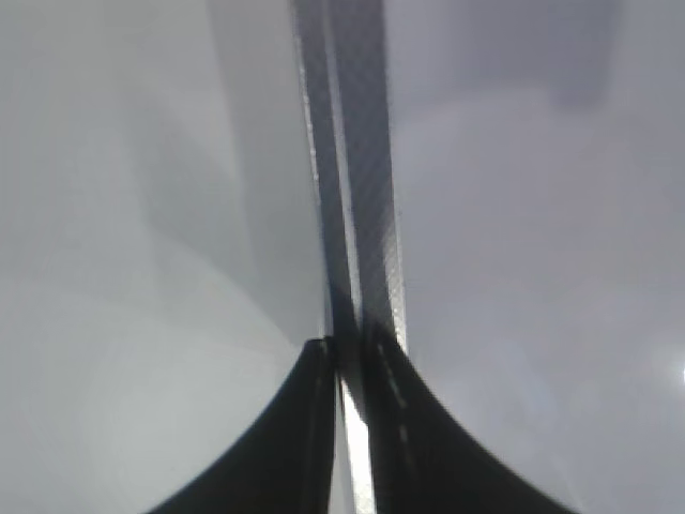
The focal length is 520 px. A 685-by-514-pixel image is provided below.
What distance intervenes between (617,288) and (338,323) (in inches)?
2.74

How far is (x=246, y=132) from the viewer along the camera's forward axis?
109 millimetres

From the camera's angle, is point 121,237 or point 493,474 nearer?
point 493,474

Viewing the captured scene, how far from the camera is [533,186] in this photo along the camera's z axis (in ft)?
0.393

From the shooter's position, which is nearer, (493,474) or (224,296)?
(493,474)

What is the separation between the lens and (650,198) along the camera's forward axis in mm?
123

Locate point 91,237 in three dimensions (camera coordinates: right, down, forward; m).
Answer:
(-0.054, -0.001, 0.114)

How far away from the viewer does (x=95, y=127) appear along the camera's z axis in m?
0.107

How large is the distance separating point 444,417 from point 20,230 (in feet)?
0.307

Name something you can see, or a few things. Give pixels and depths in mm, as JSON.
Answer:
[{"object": "frame strip", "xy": [360, 214], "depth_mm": 115}]

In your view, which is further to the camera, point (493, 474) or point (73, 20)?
point (73, 20)

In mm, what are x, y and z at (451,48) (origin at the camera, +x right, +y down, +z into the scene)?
(22, -39, 107)

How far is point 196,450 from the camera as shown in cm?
13.6

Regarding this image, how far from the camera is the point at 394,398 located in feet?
0.295

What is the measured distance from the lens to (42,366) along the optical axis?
124mm

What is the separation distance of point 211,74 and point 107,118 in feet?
0.074

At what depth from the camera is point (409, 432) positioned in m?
0.080

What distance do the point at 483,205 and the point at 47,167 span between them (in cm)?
9.3
